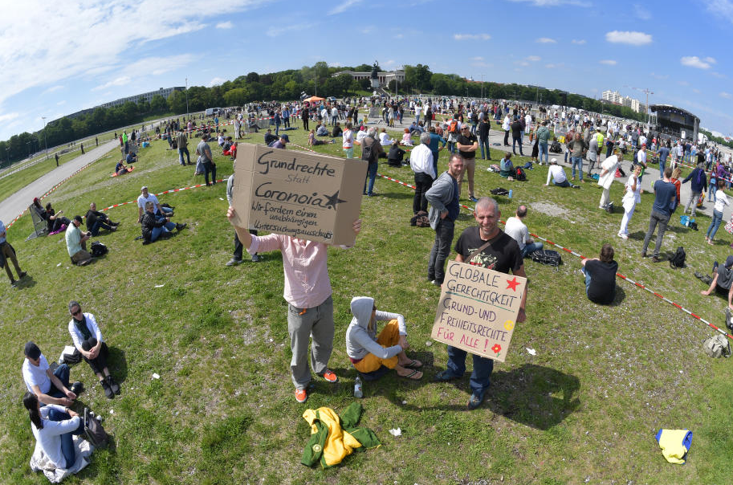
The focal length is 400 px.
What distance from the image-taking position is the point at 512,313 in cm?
484

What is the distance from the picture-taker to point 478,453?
5.19m

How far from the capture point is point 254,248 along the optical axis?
4.96 m

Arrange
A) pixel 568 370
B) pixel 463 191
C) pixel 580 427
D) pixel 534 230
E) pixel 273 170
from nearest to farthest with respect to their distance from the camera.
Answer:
pixel 273 170 → pixel 580 427 → pixel 568 370 → pixel 534 230 → pixel 463 191

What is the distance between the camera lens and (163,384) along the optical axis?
21.8 feet

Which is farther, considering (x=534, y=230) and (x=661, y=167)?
(x=661, y=167)

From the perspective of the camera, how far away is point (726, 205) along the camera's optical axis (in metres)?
12.2

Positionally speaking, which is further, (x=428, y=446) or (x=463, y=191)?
(x=463, y=191)

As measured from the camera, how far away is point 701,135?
190 ft

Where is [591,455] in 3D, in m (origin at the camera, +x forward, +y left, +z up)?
(5.23, -2.97, -2.81)

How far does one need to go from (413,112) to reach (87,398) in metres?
36.6

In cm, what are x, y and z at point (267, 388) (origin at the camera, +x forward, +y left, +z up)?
(628, 155, -229)

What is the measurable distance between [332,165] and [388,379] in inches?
142

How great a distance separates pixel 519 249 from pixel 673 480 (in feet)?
11.7

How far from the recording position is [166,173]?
2170 cm

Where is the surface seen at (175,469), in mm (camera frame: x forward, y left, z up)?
(5213, 2477, -2941)

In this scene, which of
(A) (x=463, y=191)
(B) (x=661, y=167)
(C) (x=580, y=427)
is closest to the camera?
(C) (x=580, y=427)

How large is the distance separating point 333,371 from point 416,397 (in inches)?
55.5

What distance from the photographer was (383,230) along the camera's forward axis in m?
11.8

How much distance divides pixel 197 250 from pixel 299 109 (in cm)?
3375

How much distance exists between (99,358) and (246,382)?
2.81m

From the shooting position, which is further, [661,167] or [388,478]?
[661,167]

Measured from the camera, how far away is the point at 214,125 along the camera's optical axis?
4085 cm
